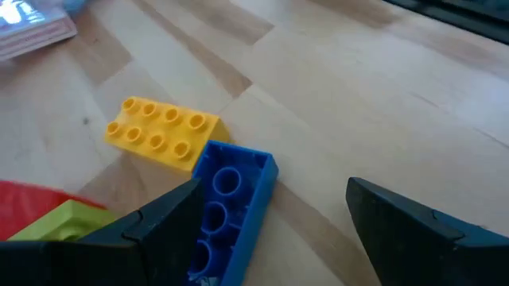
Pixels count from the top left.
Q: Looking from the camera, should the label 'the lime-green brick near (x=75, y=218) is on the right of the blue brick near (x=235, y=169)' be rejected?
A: yes
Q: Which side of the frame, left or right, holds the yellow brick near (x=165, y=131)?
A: left
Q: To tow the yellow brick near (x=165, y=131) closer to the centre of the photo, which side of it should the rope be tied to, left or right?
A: right
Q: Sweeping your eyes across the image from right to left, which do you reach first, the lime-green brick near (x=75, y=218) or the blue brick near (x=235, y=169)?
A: the blue brick
